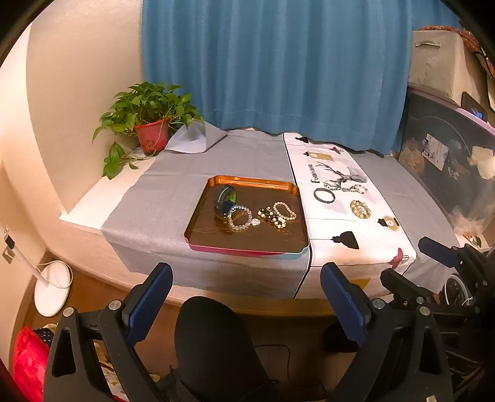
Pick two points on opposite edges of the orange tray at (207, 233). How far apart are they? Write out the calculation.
Physical size ≈ 26.4 cm
Edges: (194, 211), (305, 222)
Size in pixels = √((305 − 194)² + (222 − 211)²) = 112 px
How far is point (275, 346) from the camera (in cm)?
63.4
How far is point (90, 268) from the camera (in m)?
0.690
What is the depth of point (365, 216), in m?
0.449
